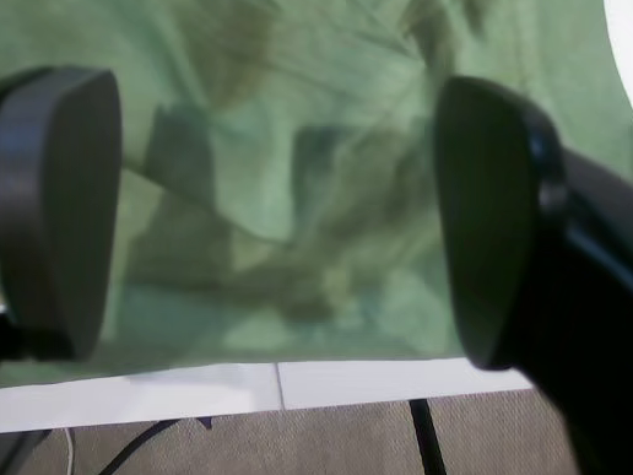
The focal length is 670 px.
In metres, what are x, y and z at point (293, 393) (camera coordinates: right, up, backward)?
(-0.009, -0.054, -0.242)

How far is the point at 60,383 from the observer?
0.24m

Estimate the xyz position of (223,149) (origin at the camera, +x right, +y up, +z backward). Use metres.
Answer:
(-0.029, 0.027, -0.203)

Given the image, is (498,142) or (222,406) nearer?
(498,142)

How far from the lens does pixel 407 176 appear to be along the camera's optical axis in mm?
211

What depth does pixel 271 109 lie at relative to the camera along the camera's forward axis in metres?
0.20

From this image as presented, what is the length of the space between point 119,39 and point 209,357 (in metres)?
0.11

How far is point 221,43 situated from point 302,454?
3.553 feet

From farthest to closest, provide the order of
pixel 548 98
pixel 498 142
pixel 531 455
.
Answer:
pixel 531 455
pixel 548 98
pixel 498 142

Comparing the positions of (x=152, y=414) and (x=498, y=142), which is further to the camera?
(x=152, y=414)

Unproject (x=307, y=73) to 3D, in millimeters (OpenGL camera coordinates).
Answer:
(-3, 49, -196)

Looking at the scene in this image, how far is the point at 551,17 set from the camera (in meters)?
0.20

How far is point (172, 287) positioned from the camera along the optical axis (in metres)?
0.22

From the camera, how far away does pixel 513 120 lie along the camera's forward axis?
0.09 meters

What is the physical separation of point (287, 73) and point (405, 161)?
0.05m

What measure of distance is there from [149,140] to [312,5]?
0.06 meters

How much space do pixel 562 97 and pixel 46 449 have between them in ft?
3.85

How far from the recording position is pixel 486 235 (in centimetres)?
9.7

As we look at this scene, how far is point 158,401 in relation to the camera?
0.24 meters

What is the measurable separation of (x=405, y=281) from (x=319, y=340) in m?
0.04

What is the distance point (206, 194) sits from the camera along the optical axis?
208mm

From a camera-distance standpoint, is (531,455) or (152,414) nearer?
(152,414)

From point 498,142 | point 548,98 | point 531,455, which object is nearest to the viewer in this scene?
point 498,142
